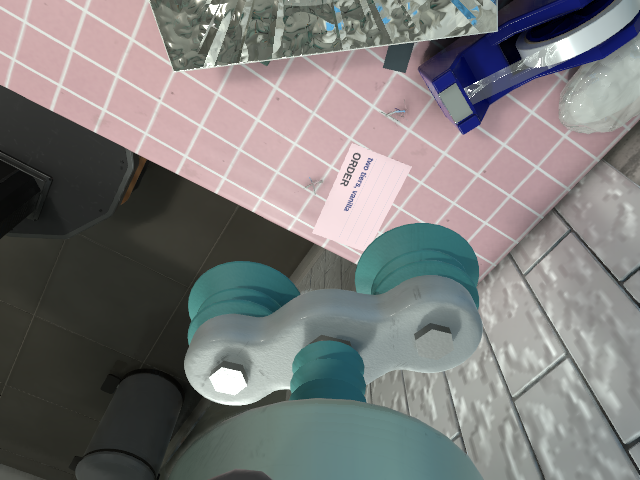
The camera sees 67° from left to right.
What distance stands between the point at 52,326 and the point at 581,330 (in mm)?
1720

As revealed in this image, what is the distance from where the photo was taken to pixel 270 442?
0.199 ft

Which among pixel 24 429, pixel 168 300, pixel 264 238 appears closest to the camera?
pixel 264 238

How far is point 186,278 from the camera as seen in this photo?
157.0cm

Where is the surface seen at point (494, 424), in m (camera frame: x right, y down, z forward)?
(0.181, 0.191, 0.500)

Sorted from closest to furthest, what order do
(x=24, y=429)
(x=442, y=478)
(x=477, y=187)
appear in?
(x=442, y=478), (x=477, y=187), (x=24, y=429)

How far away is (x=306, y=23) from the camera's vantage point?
42.5 cm

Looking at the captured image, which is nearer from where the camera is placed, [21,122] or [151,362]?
[21,122]

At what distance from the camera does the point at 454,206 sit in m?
0.586

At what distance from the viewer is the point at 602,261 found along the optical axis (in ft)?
1.580

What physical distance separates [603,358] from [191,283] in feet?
4.386

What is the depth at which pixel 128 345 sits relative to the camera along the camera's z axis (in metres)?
1.724

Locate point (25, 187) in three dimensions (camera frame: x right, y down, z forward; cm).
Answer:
(-65.4, -11.7, 107.2)

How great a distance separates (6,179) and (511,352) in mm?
1063

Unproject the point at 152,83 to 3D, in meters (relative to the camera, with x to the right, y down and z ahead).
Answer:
(-0.181, -0.169, 0.523)

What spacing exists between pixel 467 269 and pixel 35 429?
91.71 inches

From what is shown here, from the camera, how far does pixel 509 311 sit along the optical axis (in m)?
0.565

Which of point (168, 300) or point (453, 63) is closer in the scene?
point (453, 63)

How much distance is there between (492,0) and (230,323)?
0.409 m

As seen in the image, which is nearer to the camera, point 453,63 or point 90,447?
point 453,63

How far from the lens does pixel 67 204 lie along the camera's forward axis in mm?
1158

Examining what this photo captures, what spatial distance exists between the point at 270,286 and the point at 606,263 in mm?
455

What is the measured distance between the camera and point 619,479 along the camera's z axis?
1.195ft
